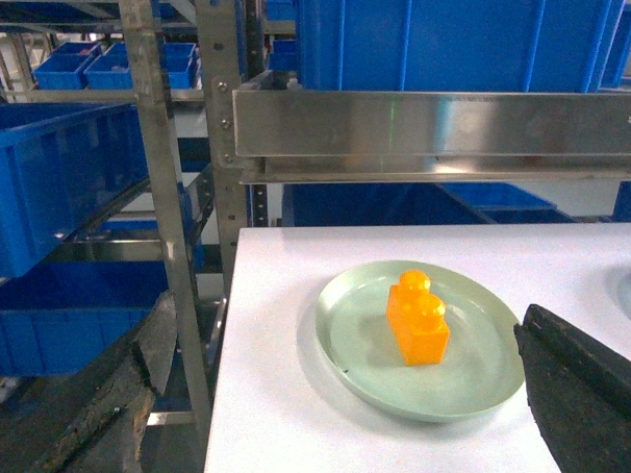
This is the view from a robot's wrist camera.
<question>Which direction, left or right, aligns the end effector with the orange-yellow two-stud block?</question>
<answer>right</answer>
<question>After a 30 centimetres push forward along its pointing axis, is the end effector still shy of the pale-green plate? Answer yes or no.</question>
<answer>no</answer>
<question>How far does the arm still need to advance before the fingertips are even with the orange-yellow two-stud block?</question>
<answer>17.1 centimetres</answer>
